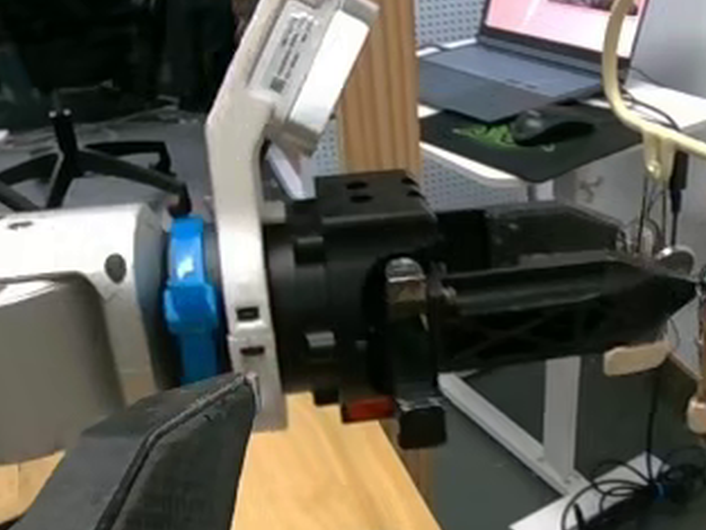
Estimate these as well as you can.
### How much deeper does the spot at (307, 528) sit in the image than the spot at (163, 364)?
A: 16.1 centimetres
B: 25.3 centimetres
B

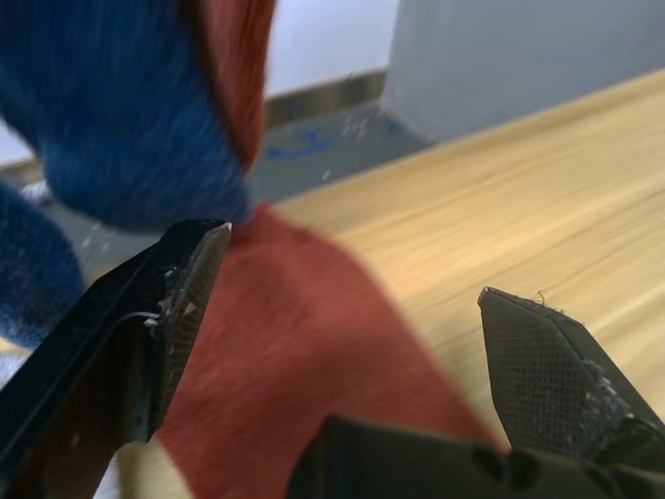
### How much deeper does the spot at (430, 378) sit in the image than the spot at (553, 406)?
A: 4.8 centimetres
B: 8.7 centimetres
A

